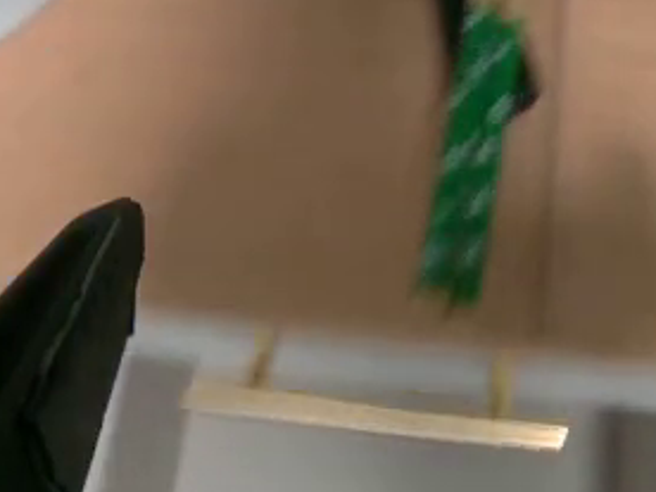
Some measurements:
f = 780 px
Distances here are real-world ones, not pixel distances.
The spot at [376, 181] and the spot at [554, 459]: distance? Roughly is fine. Say it as you would aloud.

Four hundred eleven millimetres

Compare the spot at [554, 459] with the spot at [341, 93]: which one is closer to the camera?

The spot at [341, 93]

What distance is the spot at [255, 193] from the camera at? Roughly is fine. Say it as you would aloud.

Two hundred eight millimetres

camera to the spot at [429, 196] distance pls
Roughly is fine. Say it as you would aloud.

Two hundred two millimetres

90 millimetres — is the spot at [376, 181] closer than that to the camera? (yes/no)

No

the depth at the spot at [488, 17]? Roughly is fine. Say it as you would aloud.

Two hundred three millimetres

Let me know the depth of the spot at [62, 193]. Roughly is fine. Say it as you would aloud.

Two hundred fourteen millimetres

